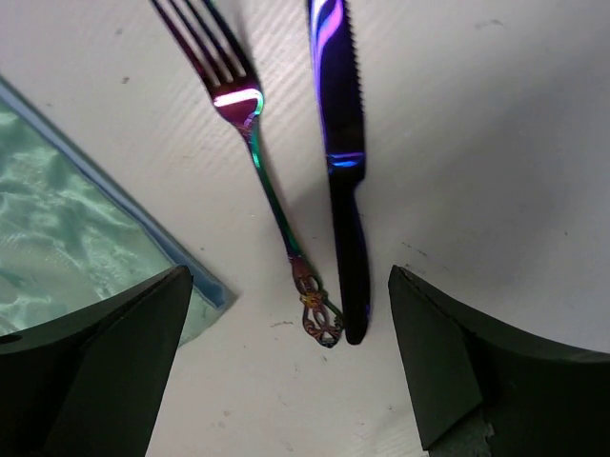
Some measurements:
The dark knife at (343, 162) — depth?
Answer:
18.2 cm
What's the distance from my viewpoint to the iridescent fork at (259, 167)?
Answer:
19.2 cm
What depth does the camera see the spot at (265, 432) at?
Answer:
28.1 cm
Distance from camera to the spot at (226, 240) minus distance to the spot at (426, 355): what is it?
Answer:
10.9 cm
